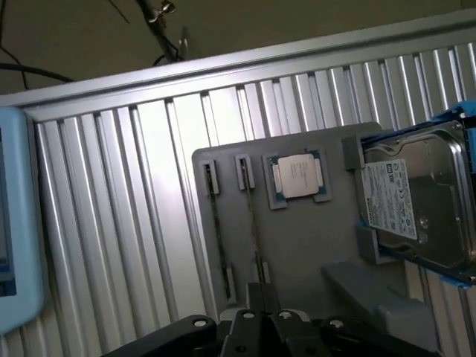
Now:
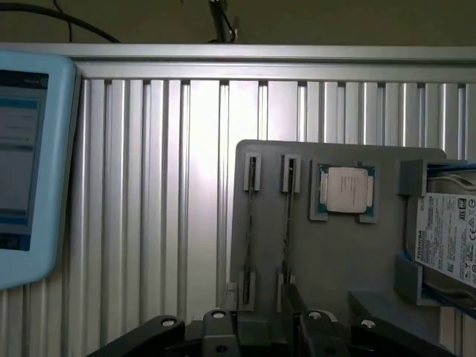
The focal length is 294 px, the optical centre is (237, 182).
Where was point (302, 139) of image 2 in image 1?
[251, 137]
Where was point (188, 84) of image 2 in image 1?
[136, 108]
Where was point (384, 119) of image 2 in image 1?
[320, 104]
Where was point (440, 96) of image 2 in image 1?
[365, 74]
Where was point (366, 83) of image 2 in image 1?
[297, 75]
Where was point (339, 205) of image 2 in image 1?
[294, 191]
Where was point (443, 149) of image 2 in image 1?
[377, 121]
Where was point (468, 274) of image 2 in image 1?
[405, 228]
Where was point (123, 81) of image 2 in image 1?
[74, 118]
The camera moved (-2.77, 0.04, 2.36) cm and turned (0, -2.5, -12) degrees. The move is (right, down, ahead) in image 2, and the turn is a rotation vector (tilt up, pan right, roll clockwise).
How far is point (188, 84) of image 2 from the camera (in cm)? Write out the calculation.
Same point in image 1: (136, 108)
Lens distortion: small
Without the rotation = (136, 108) rotated by (0, 2.5, 12) degrees = (167, 91)
Shift in x = 167 − 188 = -21 px
Pixels from centre = 167 − 237 = -70 px
Depth = (focal length × move right − pixels from centre × move ahead) ÷ shift = (294 × (-2.77) − (-70) × 2.36) ÷ (-21) = (-814.38 − (-165.2)) ÷ (-21) = -649.18 ÷ (-21) = 30.9 cm
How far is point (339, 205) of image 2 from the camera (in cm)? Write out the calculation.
Same point in image 1: (294, 191)
Lens distortion: small
Without the rotation = (294, 191) rotated by (0, 2.5, 12) degrees = (304, 204)
Shift in x = 304 − 339 = -35 px
Pixels from centre = 304 − 237 = 67 px
Depth = (focal length × move right − pixels from centre × move ahead) ÷ shift = (294 × (-2.77) − 67 × 2.36) ÷ (-35) = (-814.38 − 158.12) ÷ (-35) = -972.5 ÷ (-35) = 27.8 cm
